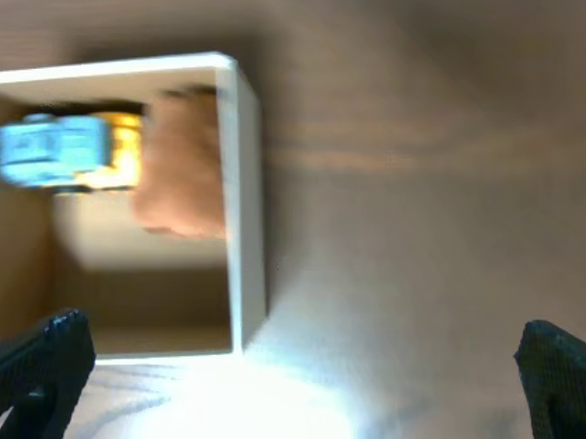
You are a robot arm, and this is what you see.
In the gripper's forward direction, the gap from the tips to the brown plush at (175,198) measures 20 centimetres.
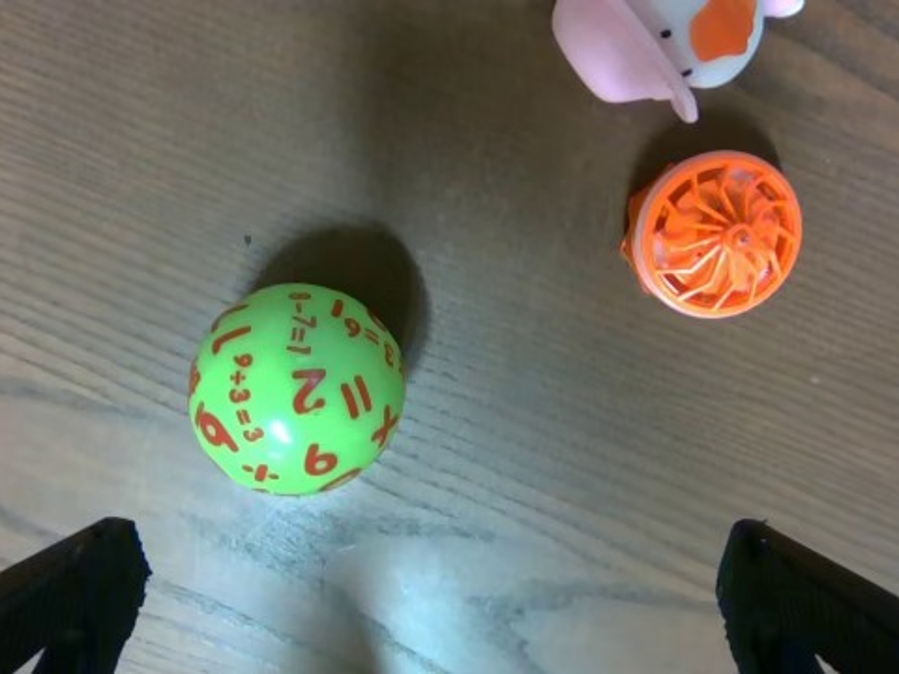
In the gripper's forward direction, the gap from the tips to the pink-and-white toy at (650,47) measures 11 centimetres.
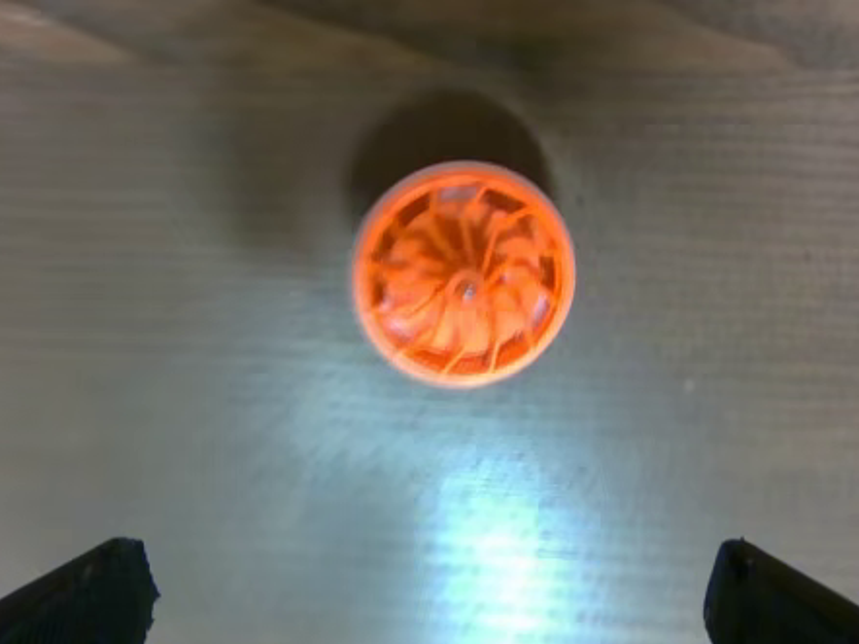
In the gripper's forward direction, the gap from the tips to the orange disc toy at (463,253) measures 7 centimetres.
